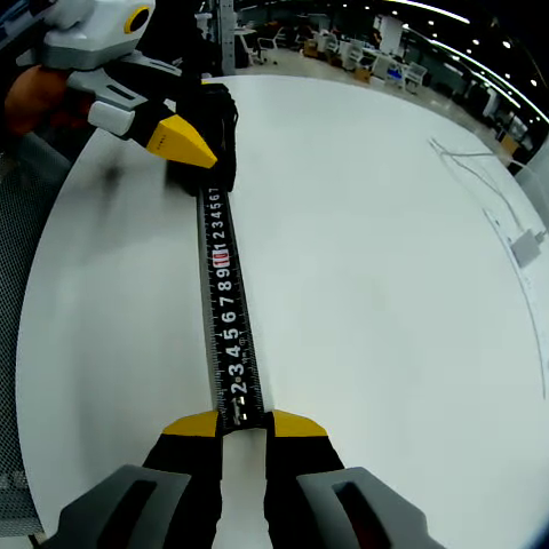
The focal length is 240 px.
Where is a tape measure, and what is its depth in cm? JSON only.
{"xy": [231, 349], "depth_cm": 11.8}
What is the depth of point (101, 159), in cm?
23.3
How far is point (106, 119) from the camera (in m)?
0.118
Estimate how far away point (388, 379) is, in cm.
12.3
